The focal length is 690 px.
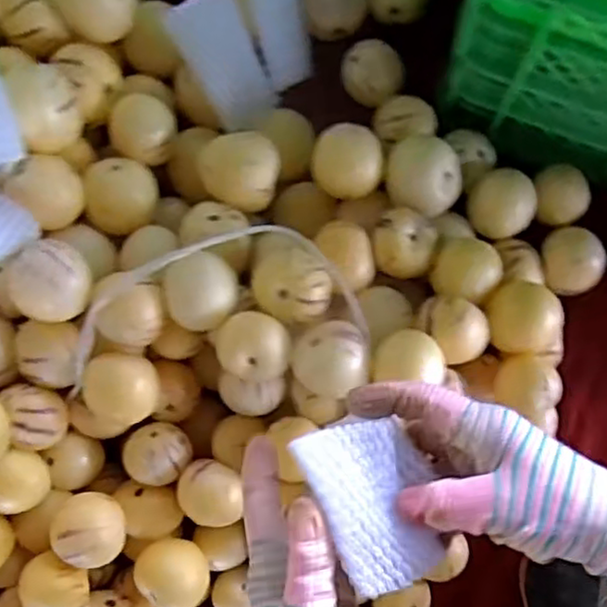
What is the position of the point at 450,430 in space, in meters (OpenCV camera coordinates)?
(0.074, 0.065, 0.336)

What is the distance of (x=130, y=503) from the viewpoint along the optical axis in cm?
51.2

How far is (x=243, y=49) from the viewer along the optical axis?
0.55 m

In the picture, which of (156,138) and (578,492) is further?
(156,138)

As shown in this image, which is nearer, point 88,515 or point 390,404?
point 390,404

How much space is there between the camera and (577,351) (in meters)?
0.56

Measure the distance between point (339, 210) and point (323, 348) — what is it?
14.0 cm

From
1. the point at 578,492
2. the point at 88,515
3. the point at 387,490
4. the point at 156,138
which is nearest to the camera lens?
the point at 578,492

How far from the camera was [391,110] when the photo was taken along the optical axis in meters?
0.56

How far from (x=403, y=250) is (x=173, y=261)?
160 mm

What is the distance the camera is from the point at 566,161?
55.1 cm

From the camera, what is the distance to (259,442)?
1.280 ft

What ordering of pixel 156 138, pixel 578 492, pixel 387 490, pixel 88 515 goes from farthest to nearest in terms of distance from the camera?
pixel 156 138
pixel 88 515
pixel 387 490
pixel 578 492

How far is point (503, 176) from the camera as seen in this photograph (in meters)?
0.54

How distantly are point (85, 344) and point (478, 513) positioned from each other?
29.6cm

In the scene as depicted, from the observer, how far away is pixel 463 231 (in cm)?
54.5

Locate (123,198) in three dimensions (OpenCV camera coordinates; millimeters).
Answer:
(-126, -68, 527)

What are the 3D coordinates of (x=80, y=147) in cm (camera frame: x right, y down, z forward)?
(-15.6, -10.3, 53.4)

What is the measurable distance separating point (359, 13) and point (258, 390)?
11.59 inches

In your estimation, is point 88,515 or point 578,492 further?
point 88,515

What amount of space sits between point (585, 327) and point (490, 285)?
11.3 cm

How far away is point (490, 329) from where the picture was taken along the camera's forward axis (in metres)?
0.50

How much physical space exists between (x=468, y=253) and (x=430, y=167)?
0.217 feet
